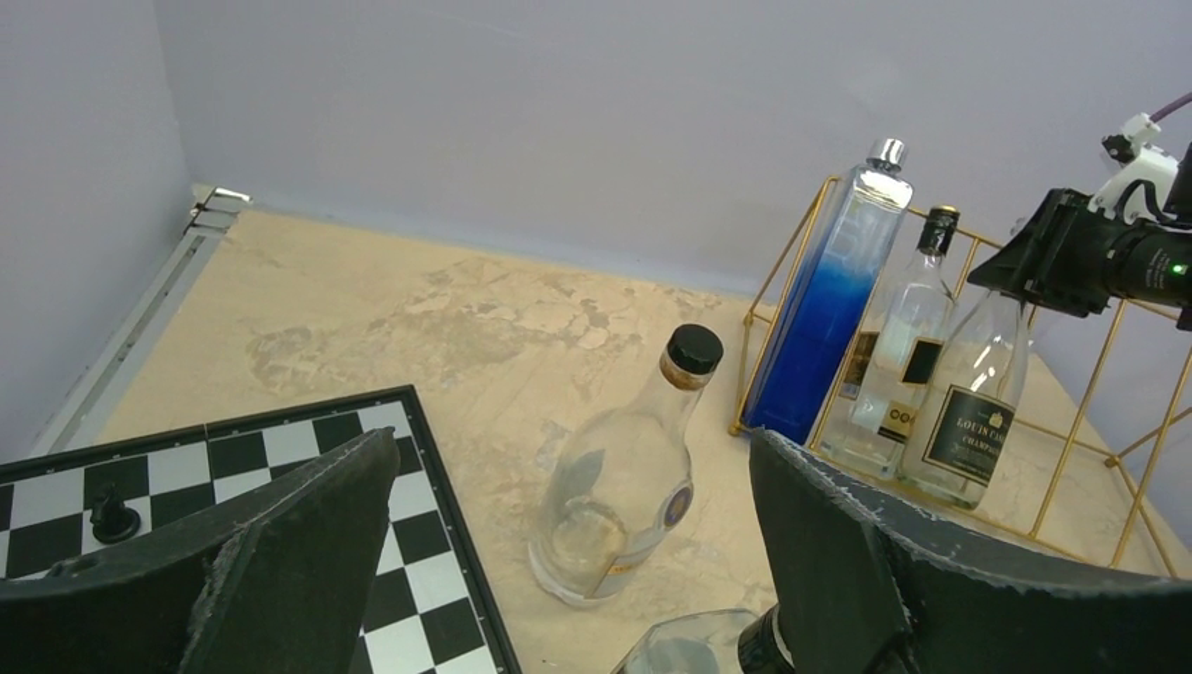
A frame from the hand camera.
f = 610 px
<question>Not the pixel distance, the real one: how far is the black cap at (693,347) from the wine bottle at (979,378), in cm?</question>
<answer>~41.0 centimetres.</answer>
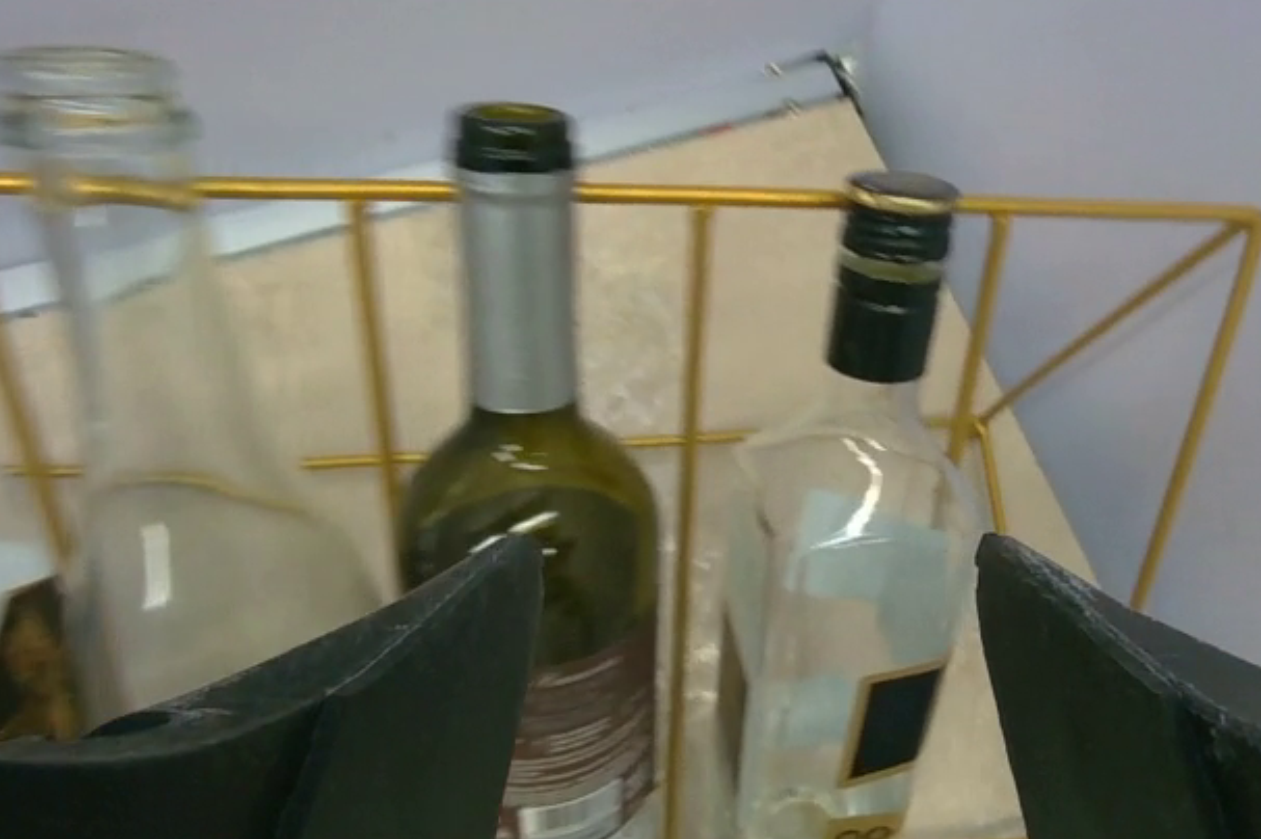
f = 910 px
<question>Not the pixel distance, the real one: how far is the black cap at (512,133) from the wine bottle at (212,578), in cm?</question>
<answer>~12.7 centimetres.</answer>
